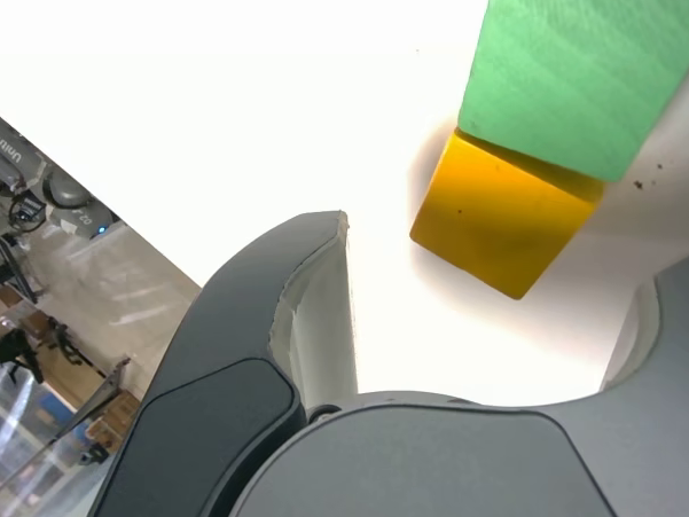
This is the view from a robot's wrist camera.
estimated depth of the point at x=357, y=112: 17.4 centimeters.
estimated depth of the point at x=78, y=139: 31.0 centimeters.
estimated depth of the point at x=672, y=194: 13.2 centimeters.
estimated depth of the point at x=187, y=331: 8.2 centimeters.
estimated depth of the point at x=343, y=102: 17.5 centimeters.
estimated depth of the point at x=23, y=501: 405.6 centimeters.
